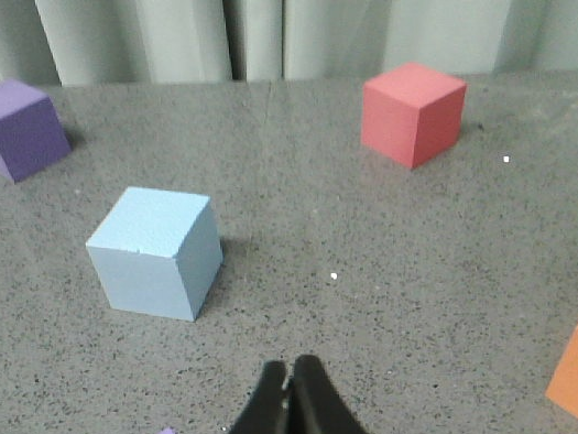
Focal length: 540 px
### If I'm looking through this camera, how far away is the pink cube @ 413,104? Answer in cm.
roughly 43.0 centimetres

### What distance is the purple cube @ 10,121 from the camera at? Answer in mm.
roughly 454 millimetres

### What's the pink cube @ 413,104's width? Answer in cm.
roughly 8.3 centimetres

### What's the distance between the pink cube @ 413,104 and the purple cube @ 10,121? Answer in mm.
roughly 331 millimetres

